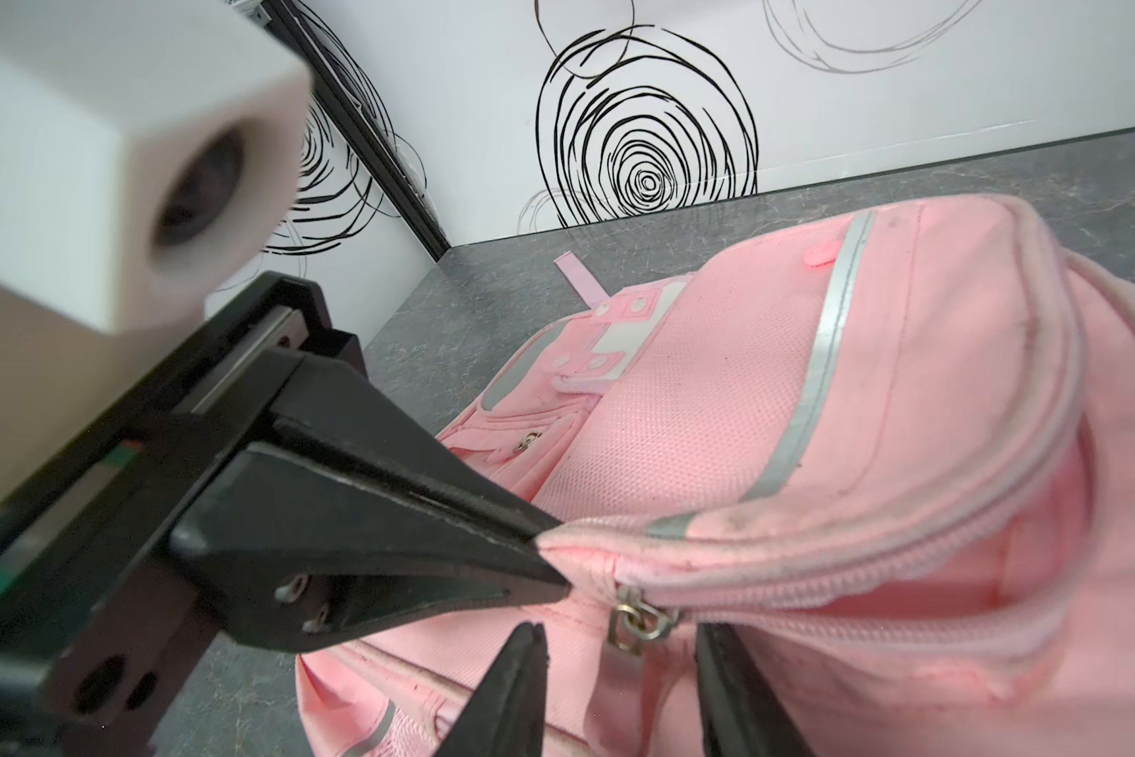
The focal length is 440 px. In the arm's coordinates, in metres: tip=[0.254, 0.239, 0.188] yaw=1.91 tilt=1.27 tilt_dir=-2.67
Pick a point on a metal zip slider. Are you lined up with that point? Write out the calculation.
Metal zip slider: at (640, 621)
Going straight down, the gripper lands at: (623, 646)
Offset right in the picture ≈ 0.005 m
Offset up in the picture ≈ 0.003 m
Picture right, in the arm's axes = (cos(yaw), sin(yaw)) = (cos(1.91), sin(1.91)) = (-0.333, 0.943)
Picture up, in the arm's axes = (-sin(yaw), cos(yaw)) = (-0.943, -0.333)
Move = offset right · picture right + offset up · picture up = 0.005 · (-0.333, 0.943) + 0.003 · (-0.943, -0.333) = (-0.004, 0.004) m
Goal = tip + move = (0.254, 0.239) + (-0.004, 0.004) = (0.250, 0.243) m
Distance to move = √((-0.004)² + 0.004²) = 0.006 m
Lined up (within 0.02 m)? 0.006 < 0.02, so yes
